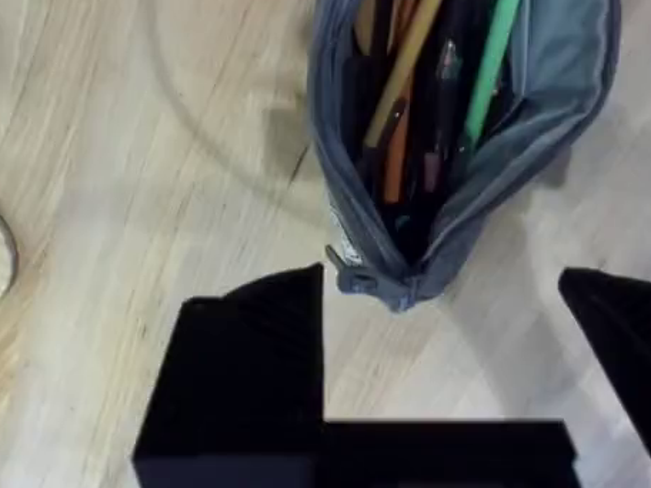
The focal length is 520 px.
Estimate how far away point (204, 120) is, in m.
0.327
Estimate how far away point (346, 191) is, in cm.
26.1
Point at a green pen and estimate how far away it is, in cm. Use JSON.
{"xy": [496, 47], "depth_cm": 25.3}
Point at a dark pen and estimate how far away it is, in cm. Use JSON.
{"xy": [444, 97], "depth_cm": 27.1}
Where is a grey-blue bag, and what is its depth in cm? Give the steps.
Pixel: (473, 190)
Edges: (314, 143), (567, 143)
Size in pixels = 567 - 314 = 253 px
True size ≈ 11.5 cm
Distance = focal length × true size / size in pixels = 520 × 11.5 / 253 = 23.6 cm
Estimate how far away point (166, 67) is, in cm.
31.6
